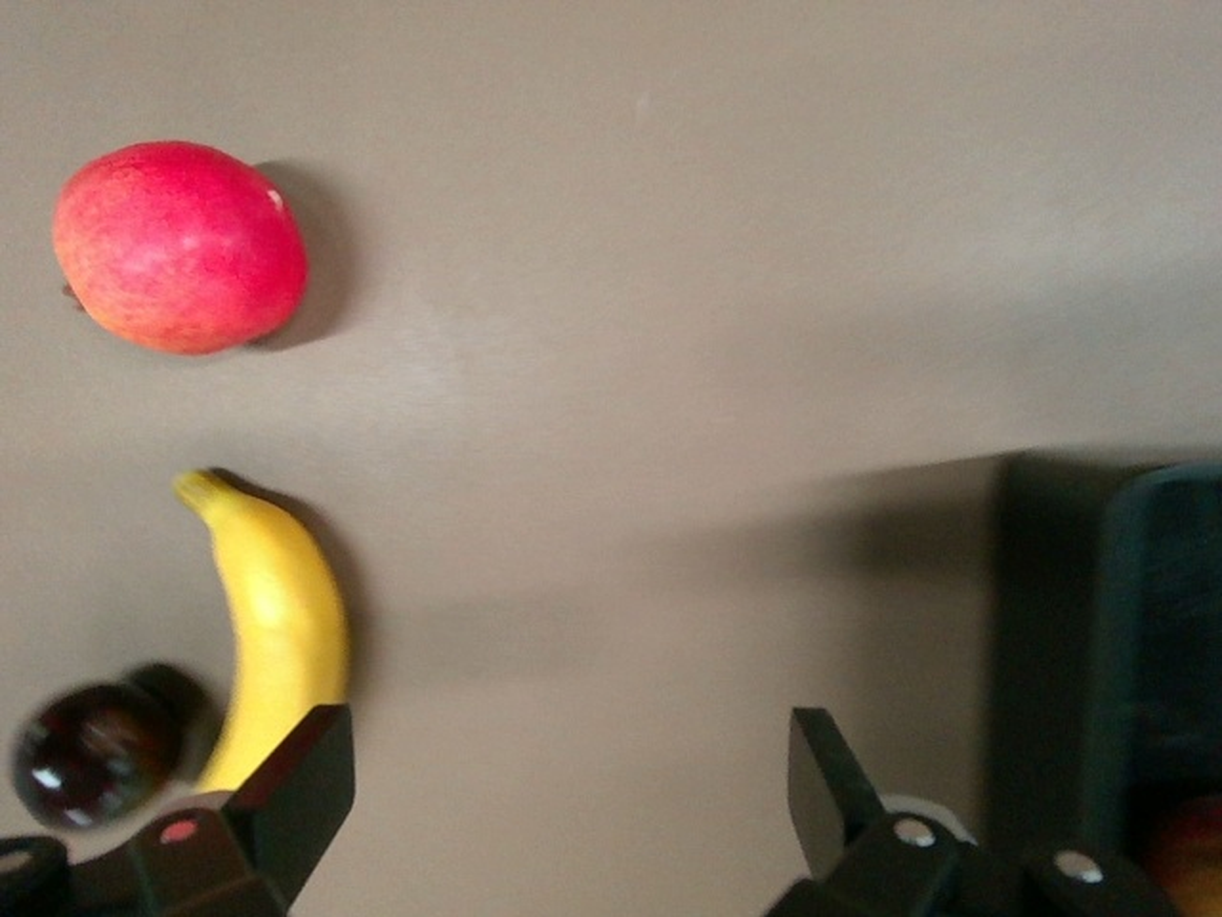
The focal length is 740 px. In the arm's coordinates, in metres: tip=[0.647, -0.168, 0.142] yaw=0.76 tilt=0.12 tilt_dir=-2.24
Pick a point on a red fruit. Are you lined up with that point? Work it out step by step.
Red fruit: pixel (184, 247)
Going straight down, the gripper lands at: (634, 579)
Error right in the image ≈ -0.140 m
Error up in the image ≈ 0.129 m
Image right, in the arm's axes = (cos(yaw), sin(yaw)) = (cos(0.76), sin(0.76)) = (0.725, 0.689)
Image up, in the arm's axes = (-sin(yaw), cos(yaw)) = (-0.689, 0.725)
Move = error right * image right + error up * image up = -0.140 * (0.725, 0.689) + 0.129 * (-0.689, 0.725) = (-0.190, -0.003) m
Target = tip + move = (0.647, -0.168) + (-0.190, -0.003) = (0.457, -0.171) m
Length of the move = sqrt((-0.190)^2 + (-0.003)^2) = 0.190 m
Lined up (within 0.02 m)? 0.190 >= 0.02, so no
